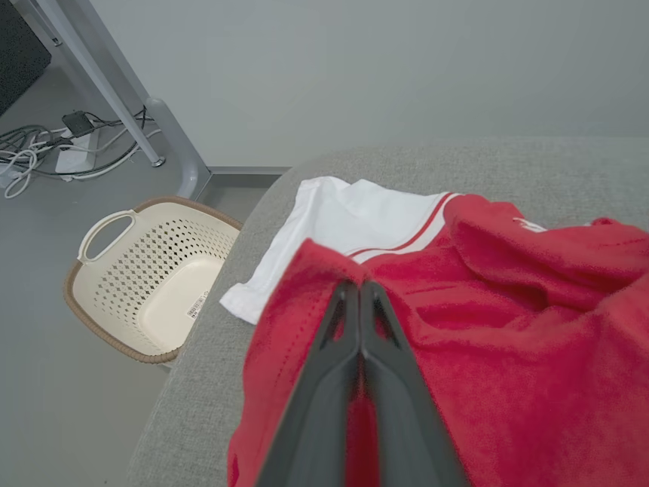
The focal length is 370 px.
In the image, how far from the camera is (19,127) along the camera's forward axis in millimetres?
1364

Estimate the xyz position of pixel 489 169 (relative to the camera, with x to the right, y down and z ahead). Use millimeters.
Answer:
(116, -52, 251)

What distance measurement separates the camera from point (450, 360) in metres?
0.141

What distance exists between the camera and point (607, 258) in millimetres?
140

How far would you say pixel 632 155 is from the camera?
225mm

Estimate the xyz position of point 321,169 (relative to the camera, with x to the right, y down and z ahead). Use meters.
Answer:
(-0.002, -0.063, 0.319)

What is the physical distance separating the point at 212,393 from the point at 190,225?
52.8cm

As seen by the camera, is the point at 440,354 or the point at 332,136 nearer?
the point at 440,354

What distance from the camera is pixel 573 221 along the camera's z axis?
0.651ft

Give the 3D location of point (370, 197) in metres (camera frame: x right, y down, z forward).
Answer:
(0.031, -0.031, 0.249)

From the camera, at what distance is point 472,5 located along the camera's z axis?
1.462ft

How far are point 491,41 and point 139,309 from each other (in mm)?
697

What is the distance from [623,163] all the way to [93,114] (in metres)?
1.372

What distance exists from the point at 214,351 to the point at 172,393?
0.106 feet

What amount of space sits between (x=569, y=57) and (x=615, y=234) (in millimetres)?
427

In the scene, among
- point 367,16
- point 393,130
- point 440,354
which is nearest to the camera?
point 440,354

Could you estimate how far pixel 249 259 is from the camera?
26.6 centimetres

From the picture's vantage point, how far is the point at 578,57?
1.478 feet

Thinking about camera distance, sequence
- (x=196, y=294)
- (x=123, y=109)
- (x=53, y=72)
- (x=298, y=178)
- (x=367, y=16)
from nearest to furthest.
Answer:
(x=298, y=178) → (x=367, y=16) → (x=196, y=294) → (x=123, y=109) → (x=53, y=72)

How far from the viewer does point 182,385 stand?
0.720 feet

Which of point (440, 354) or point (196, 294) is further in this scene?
point (196, 294)

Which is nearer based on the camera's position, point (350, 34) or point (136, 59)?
point (350, 34)

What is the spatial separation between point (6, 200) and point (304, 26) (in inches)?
40.36
